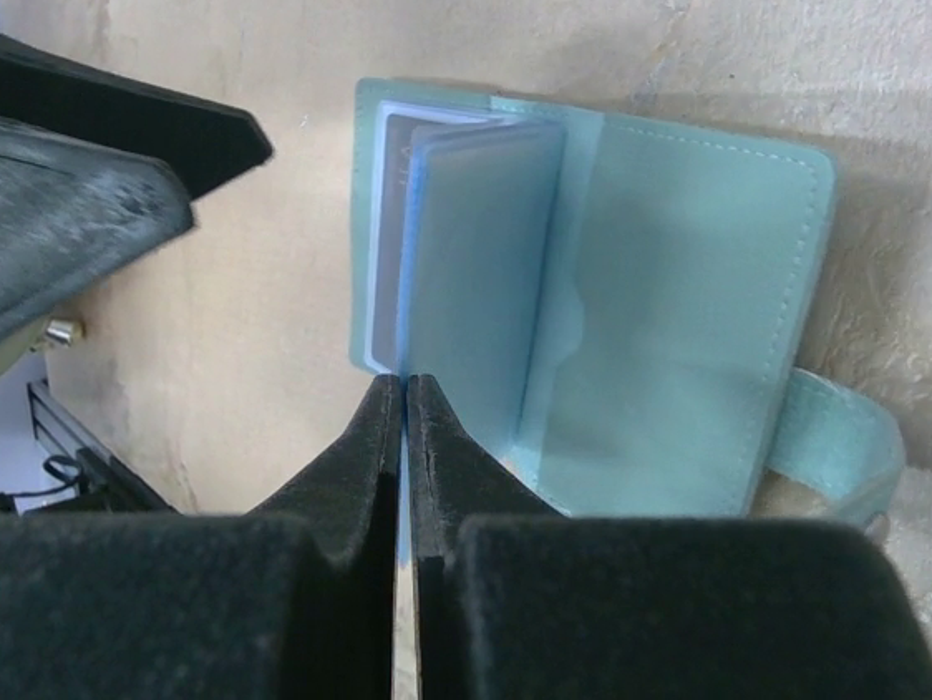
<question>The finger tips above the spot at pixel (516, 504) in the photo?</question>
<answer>yes</answer>
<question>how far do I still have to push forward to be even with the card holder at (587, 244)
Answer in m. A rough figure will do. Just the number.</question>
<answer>0.04</answer>
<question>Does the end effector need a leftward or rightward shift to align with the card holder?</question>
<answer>right</answer>
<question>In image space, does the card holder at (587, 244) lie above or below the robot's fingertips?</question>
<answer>above</answer>
